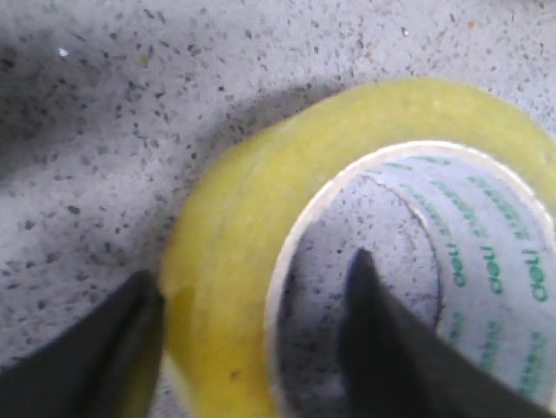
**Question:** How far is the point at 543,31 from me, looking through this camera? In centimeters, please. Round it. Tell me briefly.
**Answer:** The depth is 19 cm.

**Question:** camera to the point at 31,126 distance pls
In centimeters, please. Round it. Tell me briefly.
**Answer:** 13 cm, roughly.

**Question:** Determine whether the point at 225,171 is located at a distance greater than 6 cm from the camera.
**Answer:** Yes.

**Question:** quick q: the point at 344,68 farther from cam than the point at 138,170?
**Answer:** Yes.

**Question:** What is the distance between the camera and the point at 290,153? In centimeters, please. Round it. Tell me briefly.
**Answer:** About 11 cm.

